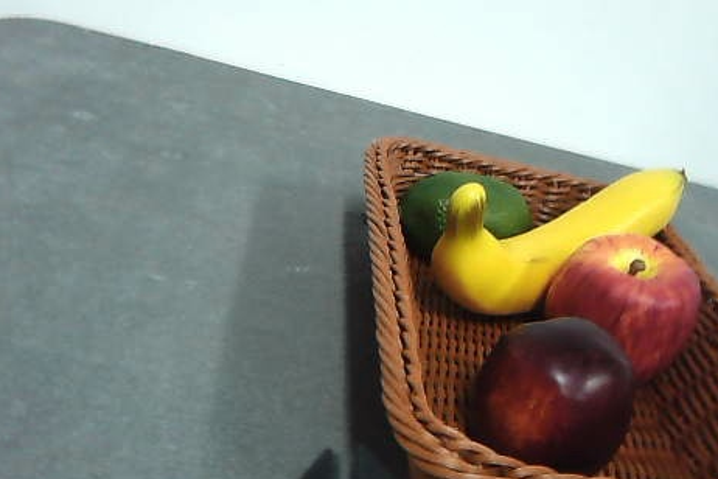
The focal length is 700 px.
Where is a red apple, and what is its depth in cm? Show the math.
Location: (627, 294)
Edge pixels: (572, 257), (687, 340)
Size in the image = √((687 − 572)² + (340 − 257)²) = 142 px
Physical size ≈ 6.5 cm
Distance = focal length × physical size / size in the image = 700 × 6.5 / 142 = 32.0 cm
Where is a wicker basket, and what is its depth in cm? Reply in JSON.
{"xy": [459, 470], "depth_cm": 21.6}
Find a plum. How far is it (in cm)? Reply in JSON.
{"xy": [554, 394], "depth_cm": 26.8}
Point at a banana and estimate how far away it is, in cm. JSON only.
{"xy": [544, 244], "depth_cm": 38.6}
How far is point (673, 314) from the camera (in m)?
0.327
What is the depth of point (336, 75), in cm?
70.0
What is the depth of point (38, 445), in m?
0.256
